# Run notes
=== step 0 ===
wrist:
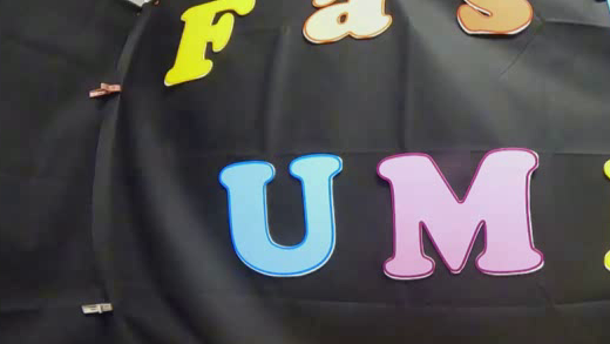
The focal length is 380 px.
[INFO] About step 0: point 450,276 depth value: 74 centimeters.
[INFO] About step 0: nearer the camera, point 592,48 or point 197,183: Point 592,48.
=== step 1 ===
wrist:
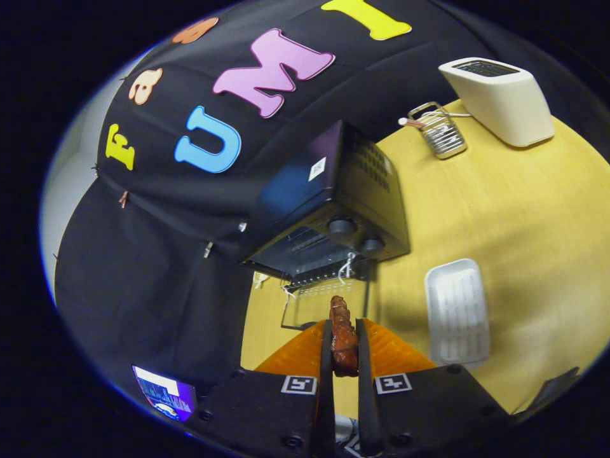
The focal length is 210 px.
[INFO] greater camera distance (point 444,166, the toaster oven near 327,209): Point 444,166.
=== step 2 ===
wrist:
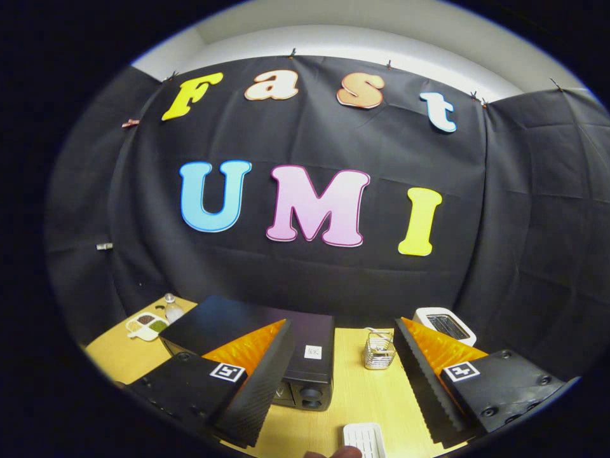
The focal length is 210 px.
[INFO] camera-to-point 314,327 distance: 38 centimeters.
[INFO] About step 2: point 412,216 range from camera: 71 centimeters.
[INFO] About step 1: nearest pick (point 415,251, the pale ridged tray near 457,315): The pale ridged tray near 457,315.
